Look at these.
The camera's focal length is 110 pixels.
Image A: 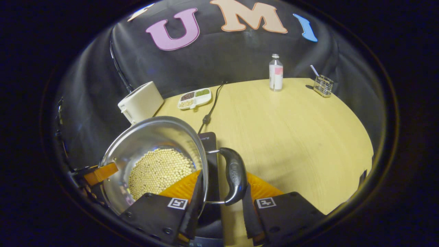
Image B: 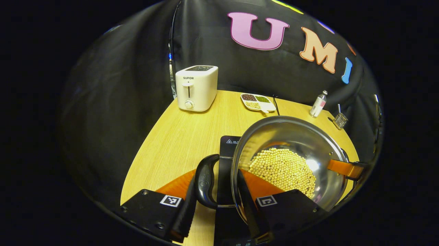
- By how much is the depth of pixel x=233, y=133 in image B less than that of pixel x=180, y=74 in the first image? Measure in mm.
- 226 mm.
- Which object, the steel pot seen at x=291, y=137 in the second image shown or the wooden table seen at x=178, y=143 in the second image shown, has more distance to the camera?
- The wooden table.
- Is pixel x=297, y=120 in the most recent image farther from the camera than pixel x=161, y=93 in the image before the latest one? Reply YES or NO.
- NO.
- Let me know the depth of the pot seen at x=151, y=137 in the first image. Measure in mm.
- 225 mm.
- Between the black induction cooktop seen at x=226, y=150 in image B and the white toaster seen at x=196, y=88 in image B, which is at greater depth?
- The white toaster.
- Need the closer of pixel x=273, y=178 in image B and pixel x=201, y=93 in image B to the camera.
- Pixel x=273, y=178 in image B.
